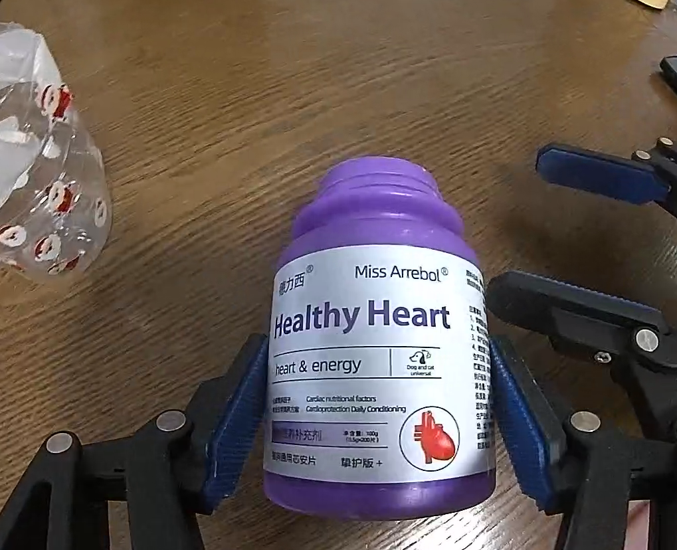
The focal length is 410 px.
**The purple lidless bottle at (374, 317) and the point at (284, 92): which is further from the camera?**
the point at (284, 92)

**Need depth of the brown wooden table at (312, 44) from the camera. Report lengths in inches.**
8.6 inches

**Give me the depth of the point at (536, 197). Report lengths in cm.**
18.3 centimetres

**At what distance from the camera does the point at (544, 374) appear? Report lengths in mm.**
148 millimetres

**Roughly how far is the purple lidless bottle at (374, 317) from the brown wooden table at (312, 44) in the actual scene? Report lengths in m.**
0.198 metres

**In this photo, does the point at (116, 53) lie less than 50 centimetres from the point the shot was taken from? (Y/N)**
Y

